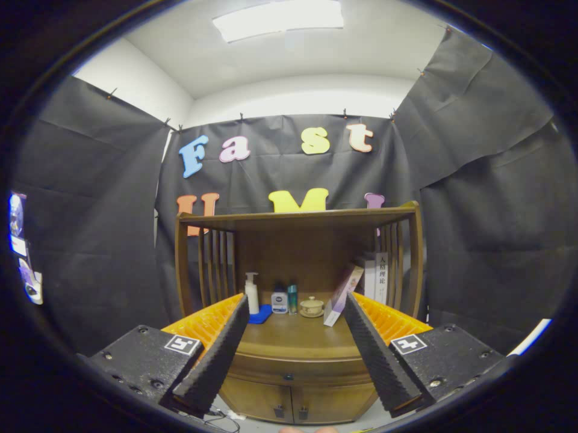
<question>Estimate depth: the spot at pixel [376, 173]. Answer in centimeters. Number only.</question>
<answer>109.9</answer>
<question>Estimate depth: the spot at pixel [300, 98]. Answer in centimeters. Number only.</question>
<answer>165.9</answer>
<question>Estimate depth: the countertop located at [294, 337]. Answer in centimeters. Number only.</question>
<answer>45.2</answer>
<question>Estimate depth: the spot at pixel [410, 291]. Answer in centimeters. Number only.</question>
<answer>31.5</answer>
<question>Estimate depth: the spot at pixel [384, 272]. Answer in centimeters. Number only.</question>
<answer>48.9</answer>
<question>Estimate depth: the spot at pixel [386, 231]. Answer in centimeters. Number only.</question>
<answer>53.3</answer>
